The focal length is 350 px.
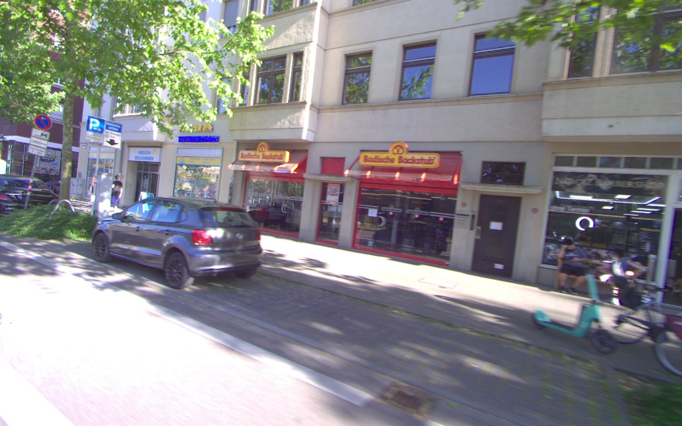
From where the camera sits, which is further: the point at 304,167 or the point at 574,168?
the point at 304,167

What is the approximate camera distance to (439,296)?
7056 millimetres

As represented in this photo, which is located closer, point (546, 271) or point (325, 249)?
point (546, 271)

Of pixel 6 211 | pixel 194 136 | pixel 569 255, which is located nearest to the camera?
pixel 569 255

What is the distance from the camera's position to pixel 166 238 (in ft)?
19.2

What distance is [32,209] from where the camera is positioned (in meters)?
10.2

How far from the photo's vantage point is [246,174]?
1542 centimetres

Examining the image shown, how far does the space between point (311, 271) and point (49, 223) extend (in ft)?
23.3

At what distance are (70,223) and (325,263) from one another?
273 inches

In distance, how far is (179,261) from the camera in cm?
576

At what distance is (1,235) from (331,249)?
8.86 m

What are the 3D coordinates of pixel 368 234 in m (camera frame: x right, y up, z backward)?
(1.08, -0.50, -14.92)

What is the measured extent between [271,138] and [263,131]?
523 mm

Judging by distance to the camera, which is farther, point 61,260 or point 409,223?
point 409,223

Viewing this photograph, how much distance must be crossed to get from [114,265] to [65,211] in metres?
4.33

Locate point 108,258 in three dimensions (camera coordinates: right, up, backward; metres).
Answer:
(-4.59, -0.68, -6.88)

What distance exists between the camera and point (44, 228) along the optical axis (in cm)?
869

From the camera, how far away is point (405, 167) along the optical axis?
10.5 metres

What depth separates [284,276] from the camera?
7.46m

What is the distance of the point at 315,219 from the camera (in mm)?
13321

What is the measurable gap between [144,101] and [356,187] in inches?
268

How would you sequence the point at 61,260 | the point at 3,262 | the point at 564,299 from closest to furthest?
1. the point at 3,262
2. the point at 61,260
3. the point at 564,299

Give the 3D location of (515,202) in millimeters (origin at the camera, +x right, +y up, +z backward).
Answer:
(4873, 535, -9844)
